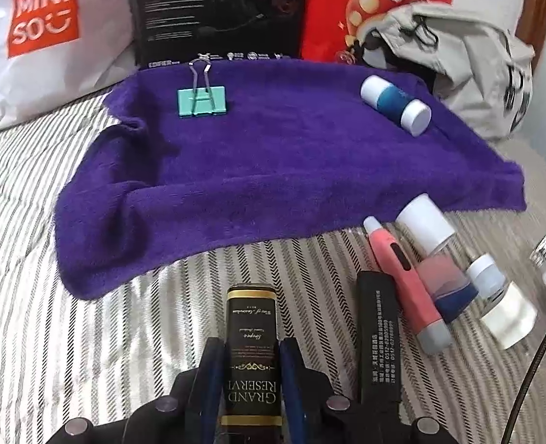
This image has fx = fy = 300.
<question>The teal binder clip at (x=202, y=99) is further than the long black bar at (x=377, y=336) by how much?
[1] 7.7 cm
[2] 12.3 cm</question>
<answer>2</answer>
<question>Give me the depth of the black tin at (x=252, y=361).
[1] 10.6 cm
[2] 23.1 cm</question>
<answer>1</answer>
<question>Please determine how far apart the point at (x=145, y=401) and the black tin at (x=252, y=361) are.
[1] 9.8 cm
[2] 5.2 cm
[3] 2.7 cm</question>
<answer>2</answer>
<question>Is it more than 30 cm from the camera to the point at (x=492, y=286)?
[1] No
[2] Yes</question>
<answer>1</answer>
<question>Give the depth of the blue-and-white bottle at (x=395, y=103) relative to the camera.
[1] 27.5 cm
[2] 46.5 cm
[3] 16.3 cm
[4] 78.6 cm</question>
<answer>1</answer>
